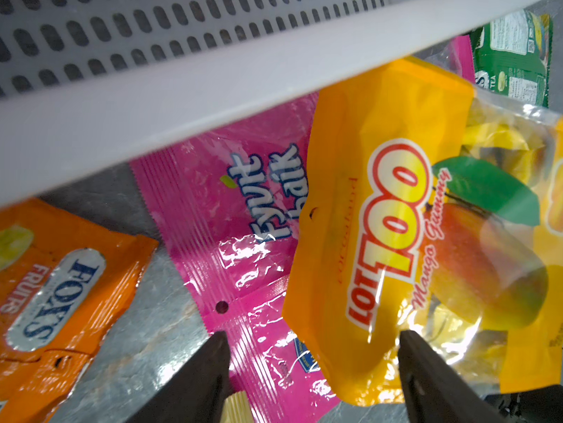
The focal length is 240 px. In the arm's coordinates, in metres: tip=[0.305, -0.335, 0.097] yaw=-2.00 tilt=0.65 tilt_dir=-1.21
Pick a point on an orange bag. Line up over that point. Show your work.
Orange bag: pixel (56, 272)
Going straight down, the gripper lands at: (263, 291)
Gap right in the image: about -0.094 m
Gap up in the image: about 0.024 m
Image right, in the arm's axes = (cos(yaw), sin(yaw)) = (cos(-2.00), sin(-2.00)) = (-0.416, -0.909)
Image up, in the arm's axes = (-sin(yaw), cos(yaw)) = (0.909, -0.416)
Move = gap right * image right + gap up * image up = -0.094 * (-0.416, -0.909) + 0.024 * (0.909, -0.416) = (0.061, 0.075) m
New position = tip + move = (0.305, -0.335) + (0.061, 0.075) = (0.366, -0.260) m
Distance to move = sqrt(0.061^2 + 0.075^2) = 0.097 m
Already lined up (within 0.02 m)? 0.097 >= 0.02, so no
